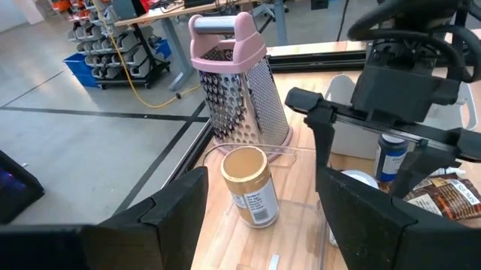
The gap from the gripper tips to the pink-handled grater at 240,82 is around 26.6 cm.
The gold-lidded jar at 252,184 lies roughly 17.4 cm from the fingertips.
